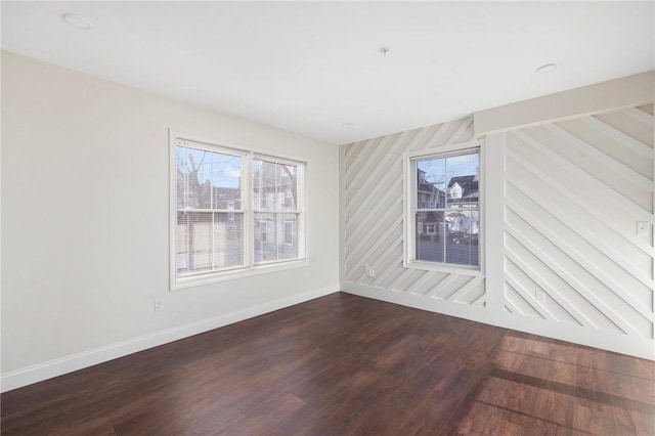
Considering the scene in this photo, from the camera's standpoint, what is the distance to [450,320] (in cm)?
368

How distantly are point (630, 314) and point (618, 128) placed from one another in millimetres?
1808

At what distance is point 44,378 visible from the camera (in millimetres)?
2354

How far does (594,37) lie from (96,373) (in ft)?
15.6

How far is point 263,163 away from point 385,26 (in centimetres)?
257

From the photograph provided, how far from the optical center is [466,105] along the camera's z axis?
133 inches

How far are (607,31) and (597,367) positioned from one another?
2715 millimetres

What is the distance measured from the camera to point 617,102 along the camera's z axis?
9.04 ft

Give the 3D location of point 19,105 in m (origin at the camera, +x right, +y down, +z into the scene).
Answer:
(-2.44, -0.89, 2.28)

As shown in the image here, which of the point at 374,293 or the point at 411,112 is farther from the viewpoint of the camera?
the point at 374,293

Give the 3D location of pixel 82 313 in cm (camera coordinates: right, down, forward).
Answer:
(-217, 85, 255)

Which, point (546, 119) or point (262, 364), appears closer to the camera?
point (262, 364)

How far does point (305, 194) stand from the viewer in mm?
4660

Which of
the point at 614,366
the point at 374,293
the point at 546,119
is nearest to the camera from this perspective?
the point at 614,366

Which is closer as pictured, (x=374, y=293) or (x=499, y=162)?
(x=499, y=162)

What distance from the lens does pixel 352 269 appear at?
502 cm

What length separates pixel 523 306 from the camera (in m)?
3.33

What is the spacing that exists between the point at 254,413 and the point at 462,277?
9.77ft

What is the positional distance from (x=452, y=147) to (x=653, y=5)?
2141 mm

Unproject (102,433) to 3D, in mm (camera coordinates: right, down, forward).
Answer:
(-1390, 1333, 1778)

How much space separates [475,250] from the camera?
3805mm

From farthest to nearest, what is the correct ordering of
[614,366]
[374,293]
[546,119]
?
[374,293]
[546,119]
[614,366]

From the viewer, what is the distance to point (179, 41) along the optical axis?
6.99 ft
